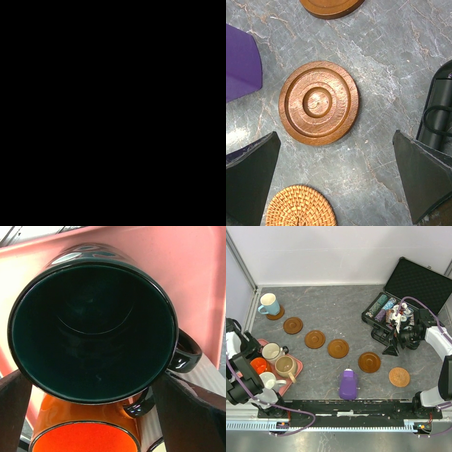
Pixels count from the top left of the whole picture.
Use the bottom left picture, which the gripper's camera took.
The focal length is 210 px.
The straight-line distance between the gripper tips and the pink tray at pixel (195, 265) is 12.0 cm.
Laterally, the dark green mug at pixel (93, 323) lies away from the gripper tips by 0.2 cm to the right.
The axial distance from the jaws to the dark green mug at pixel (93, 323) is 5.2 cm.
